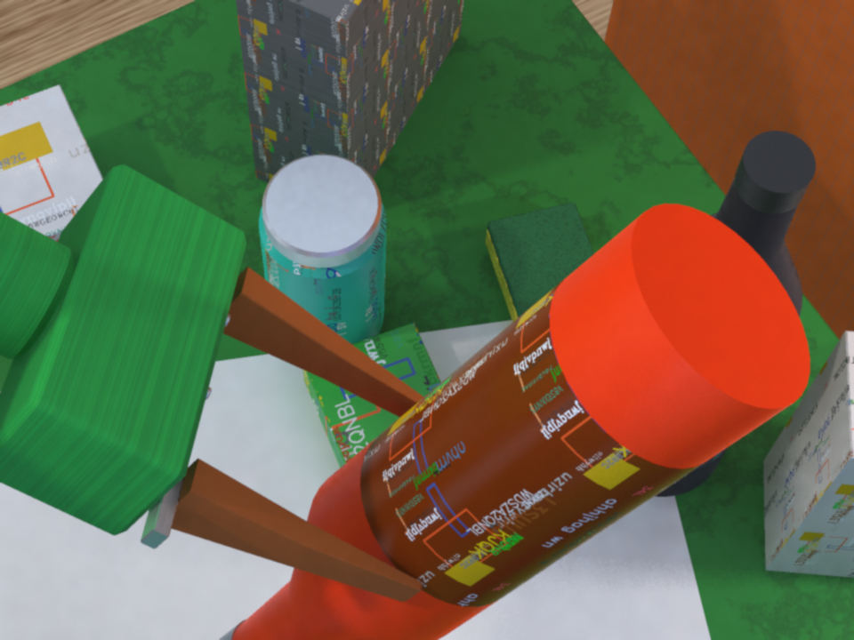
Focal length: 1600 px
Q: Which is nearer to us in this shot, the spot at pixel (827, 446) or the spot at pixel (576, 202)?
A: spot at pixel (827, 446)
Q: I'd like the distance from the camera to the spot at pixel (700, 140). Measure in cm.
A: 138
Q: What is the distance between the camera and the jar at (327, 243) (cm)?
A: 82
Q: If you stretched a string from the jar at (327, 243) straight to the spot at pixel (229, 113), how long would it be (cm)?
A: 22
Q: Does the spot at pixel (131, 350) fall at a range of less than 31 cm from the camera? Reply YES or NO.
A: NO.
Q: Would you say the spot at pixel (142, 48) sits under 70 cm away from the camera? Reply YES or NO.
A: NO.
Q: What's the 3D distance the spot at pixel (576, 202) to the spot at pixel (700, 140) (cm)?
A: 42
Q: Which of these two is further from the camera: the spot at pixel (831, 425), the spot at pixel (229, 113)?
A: spot at pixel (229, 113)
